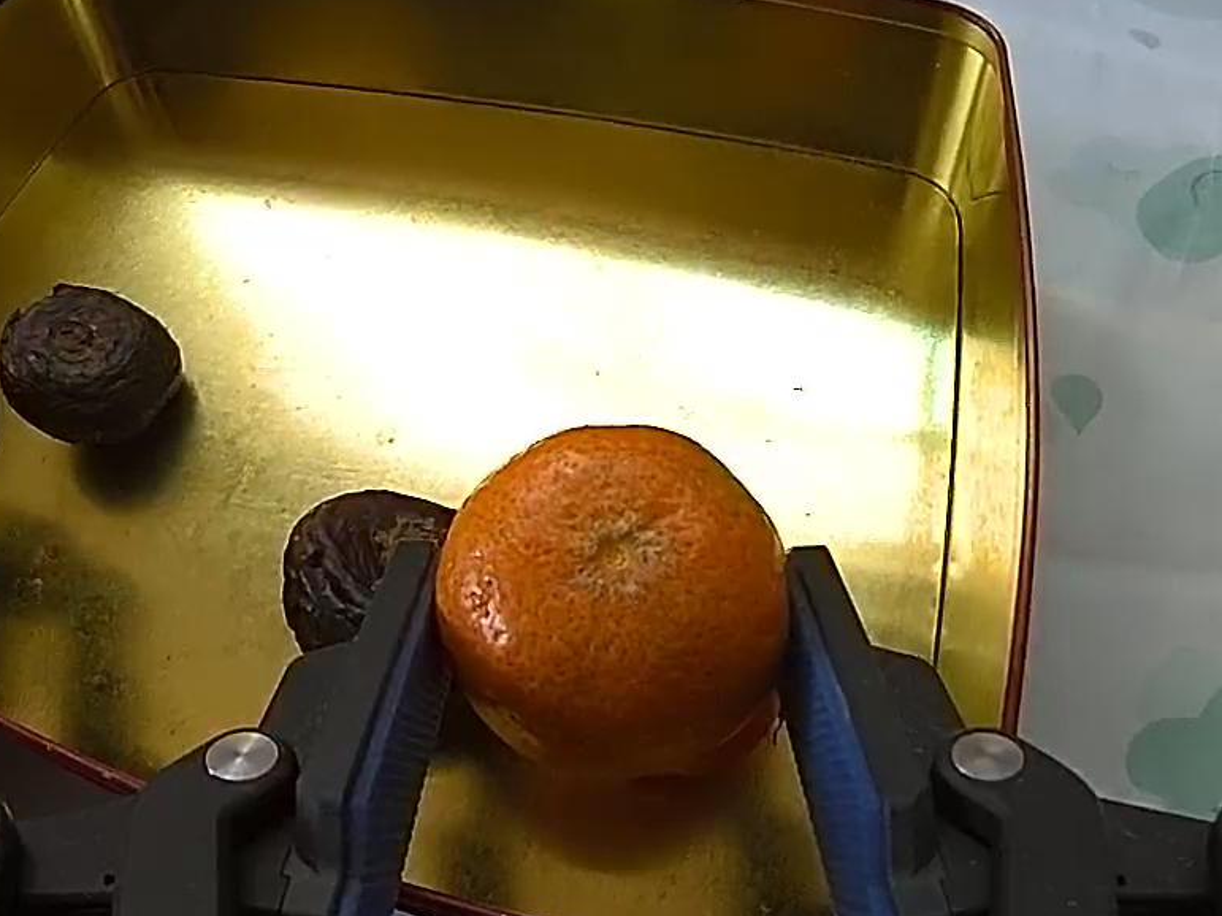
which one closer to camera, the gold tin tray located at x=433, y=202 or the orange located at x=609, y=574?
orange
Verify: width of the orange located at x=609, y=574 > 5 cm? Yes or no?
No.
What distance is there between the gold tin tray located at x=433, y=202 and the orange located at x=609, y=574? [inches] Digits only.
5.4
